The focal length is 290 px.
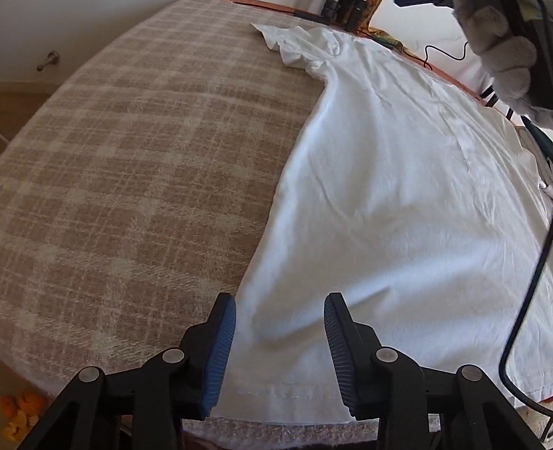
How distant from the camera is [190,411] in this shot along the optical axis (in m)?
0.06

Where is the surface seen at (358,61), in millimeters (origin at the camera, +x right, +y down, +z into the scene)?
(110, -220, 334)

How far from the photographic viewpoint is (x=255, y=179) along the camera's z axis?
0.18m

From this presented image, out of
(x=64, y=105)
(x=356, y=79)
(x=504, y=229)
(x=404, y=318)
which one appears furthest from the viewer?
(x=356, y=79)

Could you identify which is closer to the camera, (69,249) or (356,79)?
(69,249)

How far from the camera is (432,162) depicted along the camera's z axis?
23.9 cm

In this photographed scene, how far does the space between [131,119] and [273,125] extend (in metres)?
0.11

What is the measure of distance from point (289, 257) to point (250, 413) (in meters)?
0.08

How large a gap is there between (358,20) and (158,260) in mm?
524

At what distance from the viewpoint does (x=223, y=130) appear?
0.20m

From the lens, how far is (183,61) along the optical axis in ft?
0.80

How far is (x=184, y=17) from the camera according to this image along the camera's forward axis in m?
0.32

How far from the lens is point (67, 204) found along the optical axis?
0.453 feet

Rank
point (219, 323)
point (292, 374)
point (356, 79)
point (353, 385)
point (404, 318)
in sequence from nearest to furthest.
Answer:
1. point (353, 385)
2. point (219, 323)
3. point (292, 374)
4. point (404, 318)
5. point (356, 79)

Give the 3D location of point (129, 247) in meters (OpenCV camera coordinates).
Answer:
(-0.076, 0.012, 0.136)

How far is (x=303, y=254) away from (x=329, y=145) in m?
0.10

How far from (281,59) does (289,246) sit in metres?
0.24

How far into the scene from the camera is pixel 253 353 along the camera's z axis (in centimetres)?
12.0

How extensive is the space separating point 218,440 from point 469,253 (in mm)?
206

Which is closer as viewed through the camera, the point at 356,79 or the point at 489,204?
the point at 489,204

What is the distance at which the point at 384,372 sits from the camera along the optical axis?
0.07m

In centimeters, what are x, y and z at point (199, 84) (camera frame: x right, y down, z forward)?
(-6.7, -12.2, 22.4)
